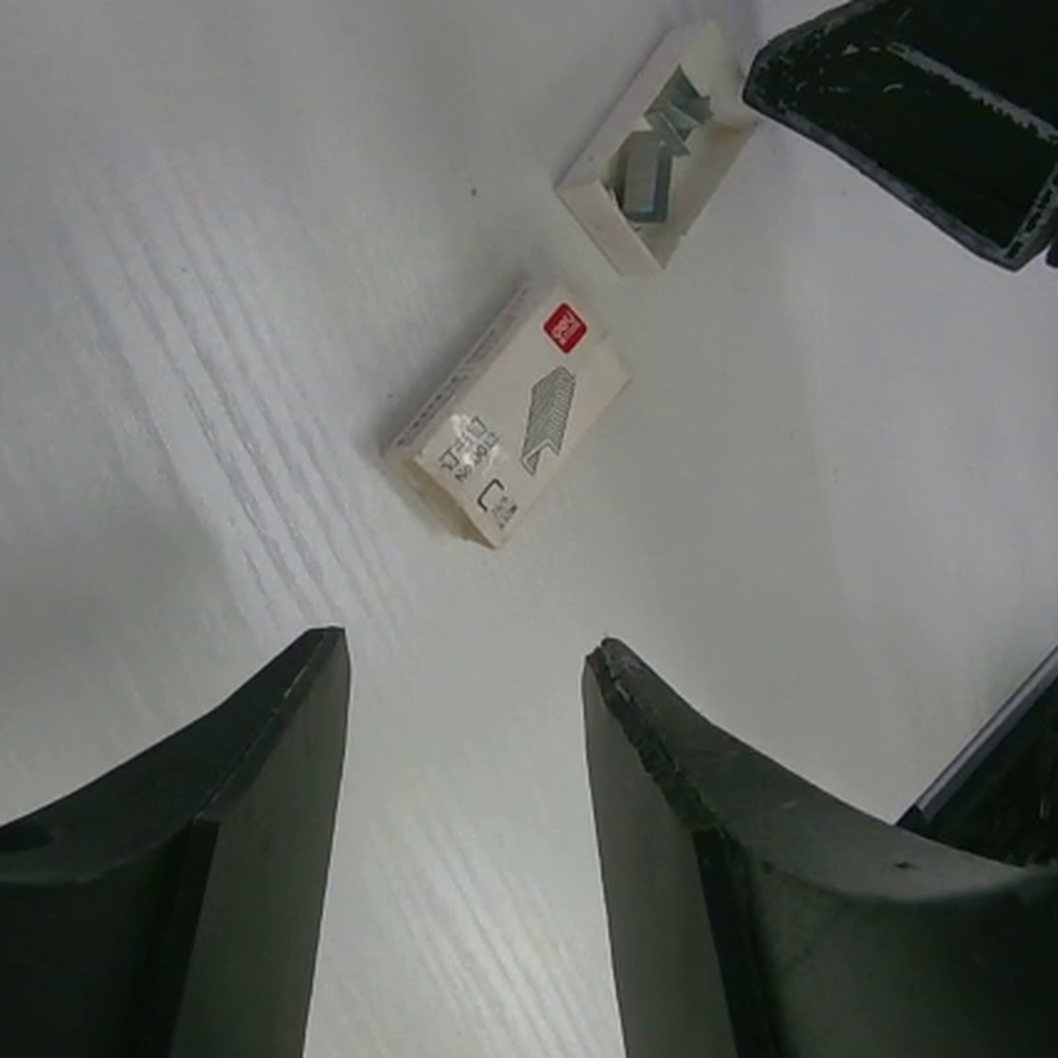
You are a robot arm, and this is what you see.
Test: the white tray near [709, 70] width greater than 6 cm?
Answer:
No
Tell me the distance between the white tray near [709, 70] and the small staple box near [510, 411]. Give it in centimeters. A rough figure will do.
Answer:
Around 10 cm, point to point.
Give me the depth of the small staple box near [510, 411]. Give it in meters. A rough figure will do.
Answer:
Its depth is about 0.21 m.
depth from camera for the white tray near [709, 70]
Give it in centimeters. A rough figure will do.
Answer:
That's 23 cm.
